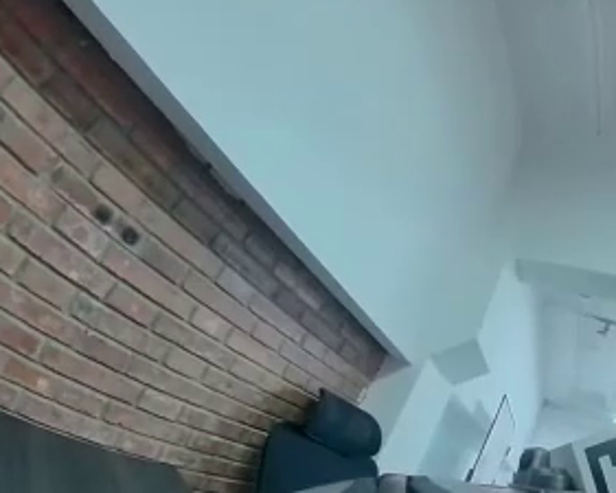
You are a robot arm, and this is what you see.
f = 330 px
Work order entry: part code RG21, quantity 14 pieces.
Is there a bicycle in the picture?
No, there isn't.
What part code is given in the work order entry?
The part code is RG21.
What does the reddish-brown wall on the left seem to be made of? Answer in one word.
Brick
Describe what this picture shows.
A tilted indoor view shows an exposed wall on the left, a pale ceiling area above, and a dark seat with a headrest near the bottom.
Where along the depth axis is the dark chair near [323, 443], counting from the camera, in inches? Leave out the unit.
36.0
